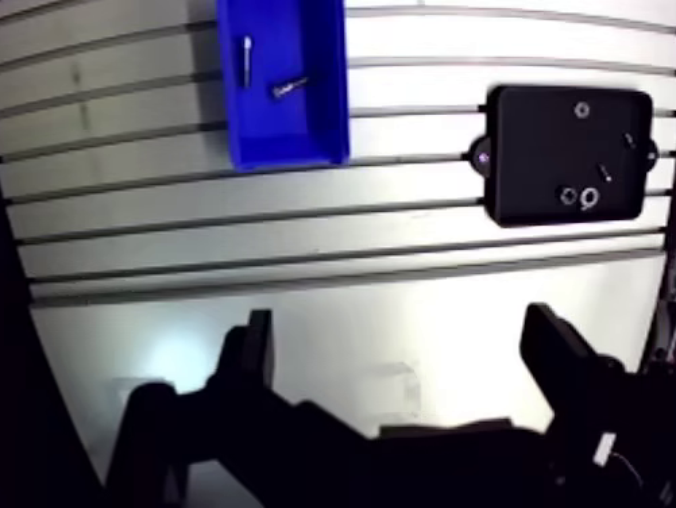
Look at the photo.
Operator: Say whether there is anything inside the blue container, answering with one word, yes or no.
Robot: Yes
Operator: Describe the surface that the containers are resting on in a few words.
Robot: A pale, slatted surface with dark grooves
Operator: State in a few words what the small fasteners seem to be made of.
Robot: Silvery metal
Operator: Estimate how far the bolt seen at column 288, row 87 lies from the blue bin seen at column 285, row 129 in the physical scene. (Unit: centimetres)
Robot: About 4.3 cm
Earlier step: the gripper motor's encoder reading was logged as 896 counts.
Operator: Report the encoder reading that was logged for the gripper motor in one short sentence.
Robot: The logged encoder reading was 896 counts.
